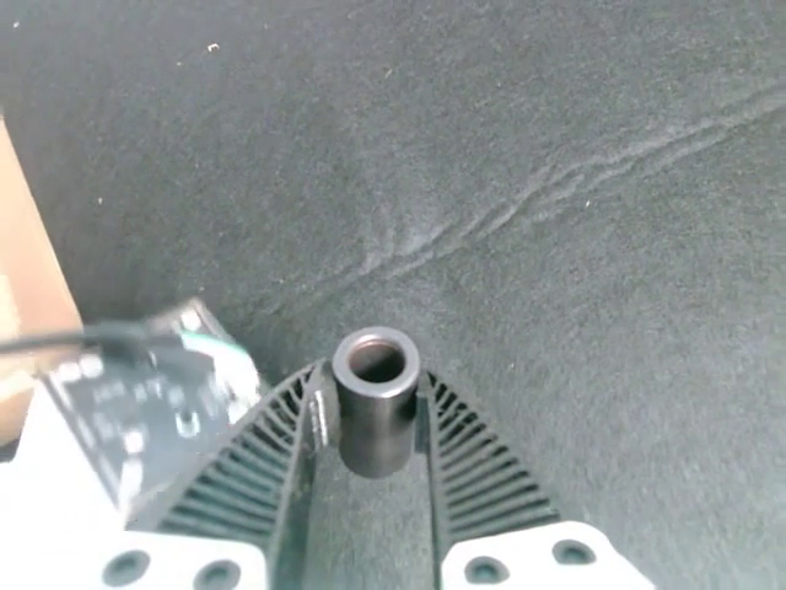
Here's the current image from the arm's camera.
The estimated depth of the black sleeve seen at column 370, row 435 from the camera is 5 inches.
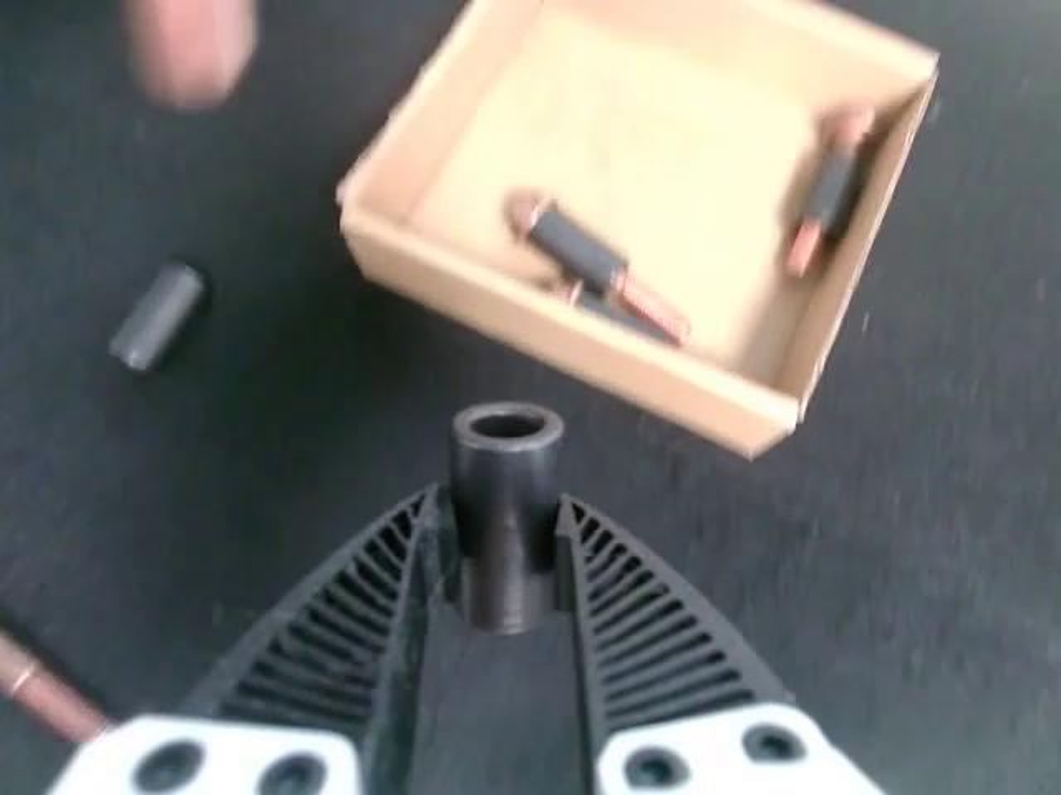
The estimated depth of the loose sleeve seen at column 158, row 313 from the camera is 10 inches.
